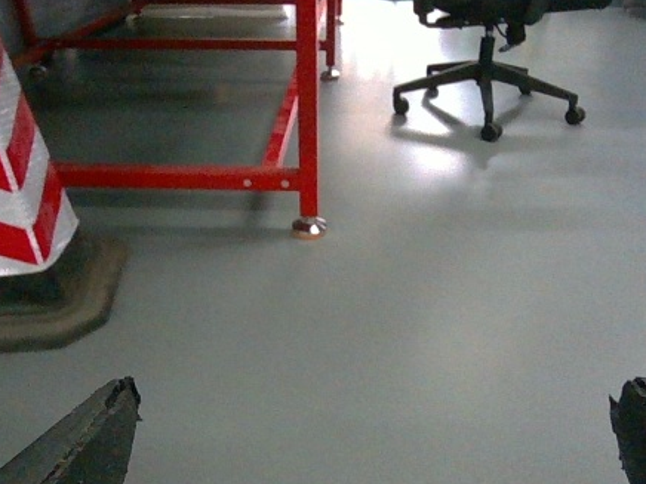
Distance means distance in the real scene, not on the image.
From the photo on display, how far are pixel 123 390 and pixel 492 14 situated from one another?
6.465ft

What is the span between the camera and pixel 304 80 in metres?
1.170

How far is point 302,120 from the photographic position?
1.208m

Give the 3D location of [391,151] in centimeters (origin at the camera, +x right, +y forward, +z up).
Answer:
(20.8, 181.5, 27.4)

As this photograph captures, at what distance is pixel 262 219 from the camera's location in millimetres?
1420

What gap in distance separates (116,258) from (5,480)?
3.898 feet

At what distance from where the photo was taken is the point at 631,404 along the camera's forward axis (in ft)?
0.305

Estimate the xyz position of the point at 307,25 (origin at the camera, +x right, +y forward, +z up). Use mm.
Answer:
(-29, 1119, 404)

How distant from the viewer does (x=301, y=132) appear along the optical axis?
1.227 meters

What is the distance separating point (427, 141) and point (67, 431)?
6.178ft

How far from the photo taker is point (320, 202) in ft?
4.937

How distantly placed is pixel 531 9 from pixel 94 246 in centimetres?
141.6

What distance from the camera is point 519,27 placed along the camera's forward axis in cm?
201.6

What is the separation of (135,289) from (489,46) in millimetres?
1532

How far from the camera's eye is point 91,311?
1042mm

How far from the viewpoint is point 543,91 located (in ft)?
6.909

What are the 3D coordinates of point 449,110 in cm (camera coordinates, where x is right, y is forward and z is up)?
(46.1, 218.5, 48.1)
